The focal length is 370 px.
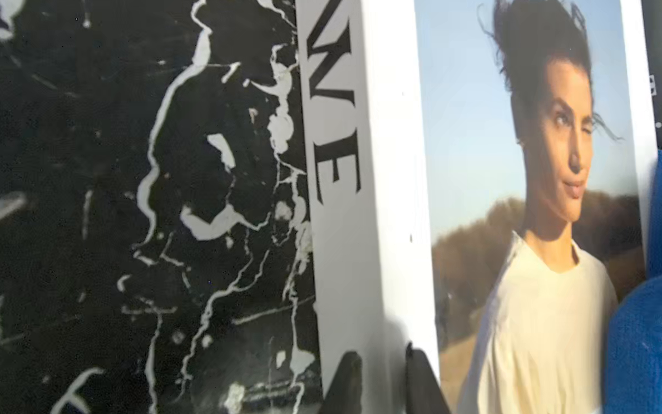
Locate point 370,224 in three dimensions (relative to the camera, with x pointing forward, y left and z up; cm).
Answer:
(11.0, -1.2, -0.4)

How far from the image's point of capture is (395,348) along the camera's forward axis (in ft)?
0.358

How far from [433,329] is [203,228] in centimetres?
7.4

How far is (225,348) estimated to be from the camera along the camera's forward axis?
115mm

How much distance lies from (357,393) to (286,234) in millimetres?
50

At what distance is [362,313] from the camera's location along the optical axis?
0.371 ft

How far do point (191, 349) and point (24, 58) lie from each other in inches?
3.07

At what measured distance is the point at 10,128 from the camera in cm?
9.5

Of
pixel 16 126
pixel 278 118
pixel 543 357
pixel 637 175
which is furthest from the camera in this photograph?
pixel 637 175

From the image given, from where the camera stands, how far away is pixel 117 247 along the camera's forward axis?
104mm

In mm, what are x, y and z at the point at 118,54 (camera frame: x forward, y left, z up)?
(103, 54, 38)

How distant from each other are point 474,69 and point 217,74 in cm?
8.3

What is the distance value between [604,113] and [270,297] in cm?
16.9

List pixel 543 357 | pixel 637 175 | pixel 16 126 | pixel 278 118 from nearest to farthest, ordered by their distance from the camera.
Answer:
1. pixel 16 126
2. pixel 278 118
3. pixel 543 357
4. pixel 637 175

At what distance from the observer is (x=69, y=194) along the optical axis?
10.0cm

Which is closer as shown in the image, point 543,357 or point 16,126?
point 16,126

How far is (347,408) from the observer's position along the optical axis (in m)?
0.080

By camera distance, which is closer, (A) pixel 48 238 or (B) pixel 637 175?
(A) pixel 48 238

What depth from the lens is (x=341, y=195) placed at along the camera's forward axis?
0.115 metres

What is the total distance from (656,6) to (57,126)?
0.300 meters

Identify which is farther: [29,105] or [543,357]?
[543,357]

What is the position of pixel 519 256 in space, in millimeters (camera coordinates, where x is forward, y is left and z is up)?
(133, -71, -17)

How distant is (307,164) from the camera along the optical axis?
0.122 m
